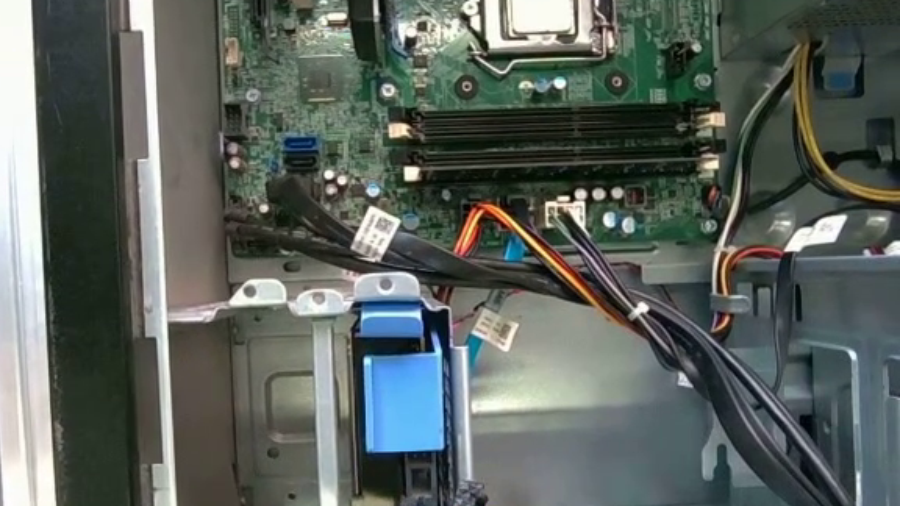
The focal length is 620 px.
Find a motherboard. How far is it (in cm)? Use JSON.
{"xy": [433, 58], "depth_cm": 30.6}
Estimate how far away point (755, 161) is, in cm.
31.6
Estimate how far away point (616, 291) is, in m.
0.25
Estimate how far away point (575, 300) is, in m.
0.26
